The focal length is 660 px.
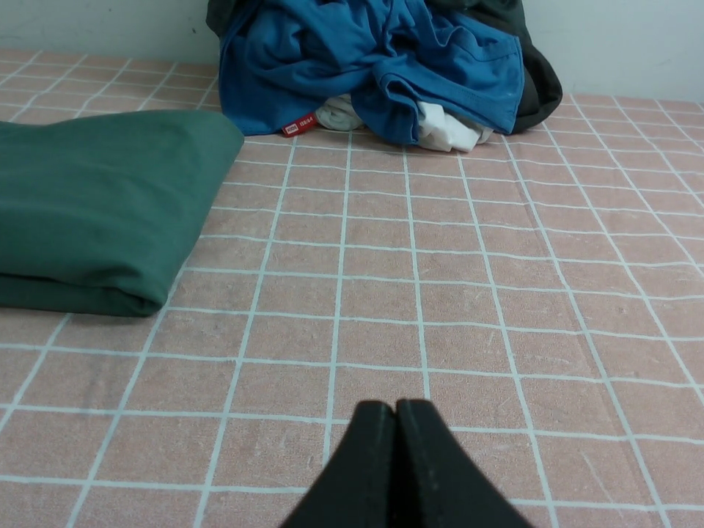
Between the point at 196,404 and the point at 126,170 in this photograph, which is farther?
the point at 126,170

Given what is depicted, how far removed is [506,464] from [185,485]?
0.143 metres

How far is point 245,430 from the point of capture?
309 millimetres

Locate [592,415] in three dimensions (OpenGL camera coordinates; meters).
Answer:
(0.122, -0.077, -0.335)

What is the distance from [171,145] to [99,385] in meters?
0.182

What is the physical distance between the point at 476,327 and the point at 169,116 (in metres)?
0.261

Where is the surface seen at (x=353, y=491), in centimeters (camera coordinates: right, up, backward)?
(0.0, -2.9, -8.3)

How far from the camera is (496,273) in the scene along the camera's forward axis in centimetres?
43.5

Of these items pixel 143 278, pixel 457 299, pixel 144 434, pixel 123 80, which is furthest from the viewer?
pixel 123 80

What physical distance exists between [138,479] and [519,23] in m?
0.544

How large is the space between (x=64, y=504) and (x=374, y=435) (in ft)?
0.725

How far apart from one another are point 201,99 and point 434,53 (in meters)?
0.221

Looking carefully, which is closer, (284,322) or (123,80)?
(284,322)

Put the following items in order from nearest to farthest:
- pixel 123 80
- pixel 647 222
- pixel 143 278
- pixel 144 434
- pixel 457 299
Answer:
1. pixel 144 434
2. pixel 143 278
3. pixel 457 299
4. pixel 647 222
5. pixel 123 80

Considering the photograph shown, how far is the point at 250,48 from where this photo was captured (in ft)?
1.873

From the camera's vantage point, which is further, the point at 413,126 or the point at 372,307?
the point at 413,126

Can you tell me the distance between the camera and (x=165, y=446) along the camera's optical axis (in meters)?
0.298

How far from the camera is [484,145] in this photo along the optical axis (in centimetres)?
60.8

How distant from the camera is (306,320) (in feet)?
1.248

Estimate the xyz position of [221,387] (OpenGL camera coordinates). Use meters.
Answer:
(-0.065, -0.061, -0.331)

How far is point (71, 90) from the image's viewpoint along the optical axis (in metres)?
0.623

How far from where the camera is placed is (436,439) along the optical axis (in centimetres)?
9.8

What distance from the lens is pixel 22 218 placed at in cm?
35.4
